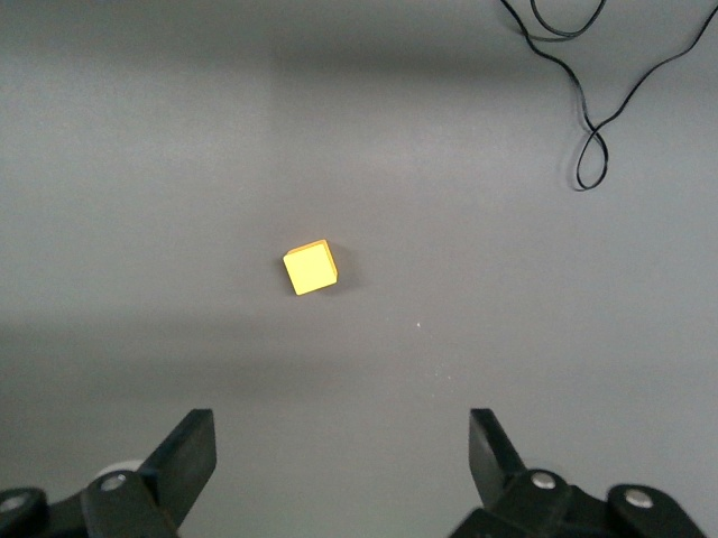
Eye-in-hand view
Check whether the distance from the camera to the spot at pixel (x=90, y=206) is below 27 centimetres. No.
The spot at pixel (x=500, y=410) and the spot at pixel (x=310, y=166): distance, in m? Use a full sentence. The direct distance between the spot at pixel (x=500, y=410) and the spot at pixel (x=310, y=166) works out to 0.420 metres.
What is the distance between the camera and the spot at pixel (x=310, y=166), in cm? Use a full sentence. The distance from the camera to the spot at pixel (x=310, y=166) is 53.9 centimetres.
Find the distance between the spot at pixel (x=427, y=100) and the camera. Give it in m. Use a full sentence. From the viewpoint of this photo, the spot at pixel (x=427, y=100) is 0.531 metres away.
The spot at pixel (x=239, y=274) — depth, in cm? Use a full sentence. The spot at pixel (x=239, y=274) is at a depth of 55.9 centimetres.
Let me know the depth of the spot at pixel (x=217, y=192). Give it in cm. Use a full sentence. The z-distance from the camera to the spot at pixel (x=217, y=192) is 54.1 centimetres.
